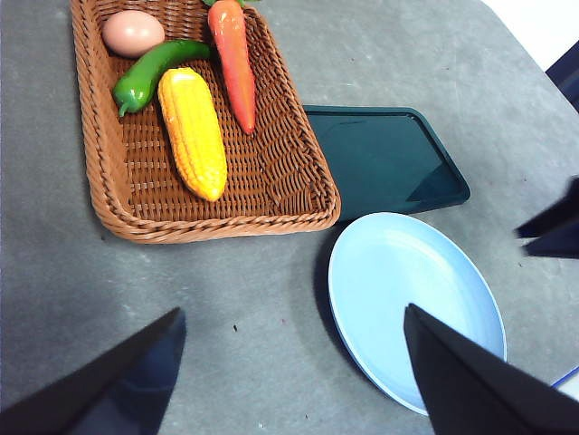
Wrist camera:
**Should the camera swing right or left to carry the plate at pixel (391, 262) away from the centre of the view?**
left

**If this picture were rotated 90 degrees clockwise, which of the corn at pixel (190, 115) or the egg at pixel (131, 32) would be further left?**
the corn

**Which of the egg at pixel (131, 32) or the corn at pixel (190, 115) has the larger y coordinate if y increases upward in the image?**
the egg

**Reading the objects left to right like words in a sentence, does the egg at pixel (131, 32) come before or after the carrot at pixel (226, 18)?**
before

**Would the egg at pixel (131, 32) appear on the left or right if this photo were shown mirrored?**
right

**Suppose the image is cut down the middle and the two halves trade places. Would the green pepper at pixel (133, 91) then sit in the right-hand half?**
yes

